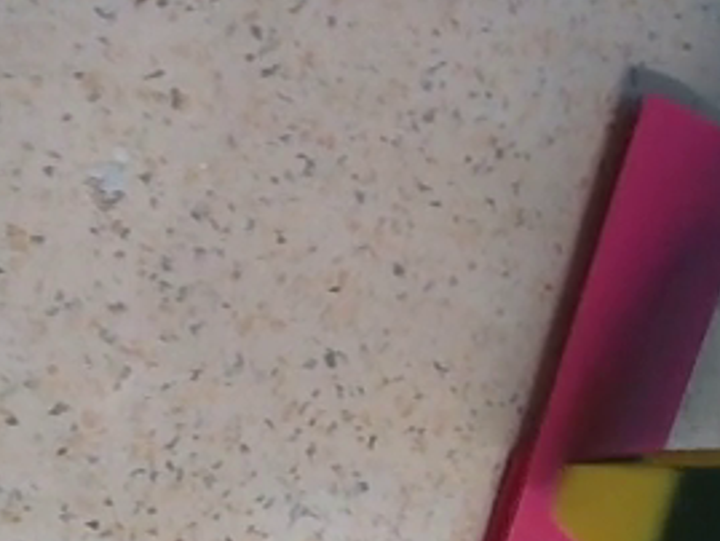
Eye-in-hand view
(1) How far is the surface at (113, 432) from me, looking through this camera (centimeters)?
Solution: The camera is 19.4 centimeters from the surface at (113, 432).
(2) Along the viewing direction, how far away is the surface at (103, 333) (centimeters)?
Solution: I'd estimate 18.6 centimeters.
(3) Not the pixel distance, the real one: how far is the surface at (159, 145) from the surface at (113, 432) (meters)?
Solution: That's roughly 0.054 meters.
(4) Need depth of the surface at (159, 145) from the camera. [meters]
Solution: Somewhere near 0.184 meters.
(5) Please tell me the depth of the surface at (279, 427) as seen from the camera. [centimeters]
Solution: It's roughly 22.5 centimeters from the lens.
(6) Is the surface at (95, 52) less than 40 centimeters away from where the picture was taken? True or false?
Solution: true
